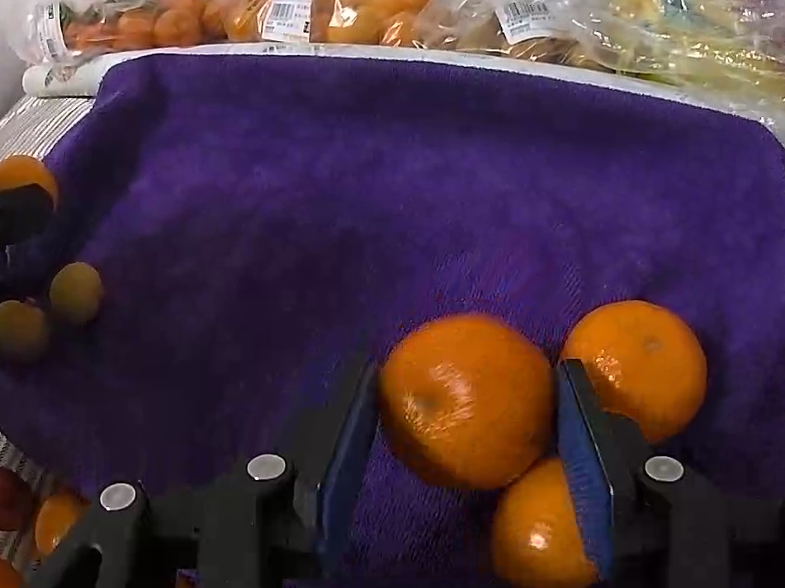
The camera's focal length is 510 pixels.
[request] Quick check: width of the large orange near (x=462, y=390)?
[reply] 1.5 in.
[request] the large orange near (x=462, y=390) or the purple towel near (x=270, y=219) nearer to camera
[reply] The large orange.
